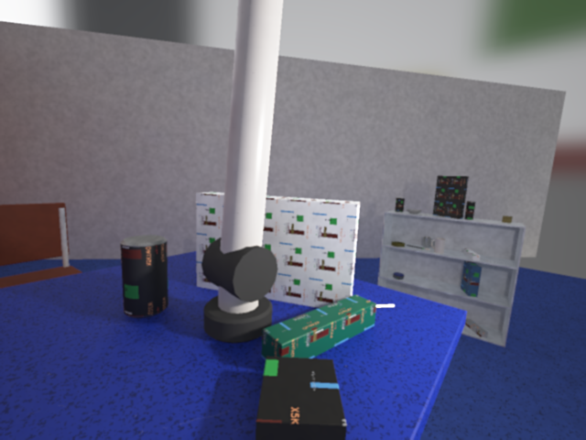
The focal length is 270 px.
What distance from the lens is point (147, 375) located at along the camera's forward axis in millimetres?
312

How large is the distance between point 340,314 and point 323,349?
0.174 ft

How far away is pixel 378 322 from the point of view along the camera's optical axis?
0.455 m

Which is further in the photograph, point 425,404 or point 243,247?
point 243,247

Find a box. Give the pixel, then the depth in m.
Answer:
[319, 329], 0.354 m

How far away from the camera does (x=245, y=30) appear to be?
0.354 meters

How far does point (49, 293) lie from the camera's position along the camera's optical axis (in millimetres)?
502

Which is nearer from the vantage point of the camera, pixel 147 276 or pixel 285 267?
pixel 147 276

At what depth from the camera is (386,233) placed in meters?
2.321

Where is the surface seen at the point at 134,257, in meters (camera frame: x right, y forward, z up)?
(-0.240, 0.413, -0.056)

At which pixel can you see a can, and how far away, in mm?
[144, 275], 420 mm

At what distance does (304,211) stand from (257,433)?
0.320 meters

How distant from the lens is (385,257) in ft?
7.760

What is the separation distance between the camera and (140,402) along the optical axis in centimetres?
27.4

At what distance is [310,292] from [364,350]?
14.4 centimetres

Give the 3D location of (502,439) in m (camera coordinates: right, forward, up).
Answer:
(0.890, 1.164, -0.933)

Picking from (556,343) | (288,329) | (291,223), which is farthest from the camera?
(556,343)

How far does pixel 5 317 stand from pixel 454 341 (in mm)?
684

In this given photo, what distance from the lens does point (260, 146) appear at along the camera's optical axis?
1.222 ft
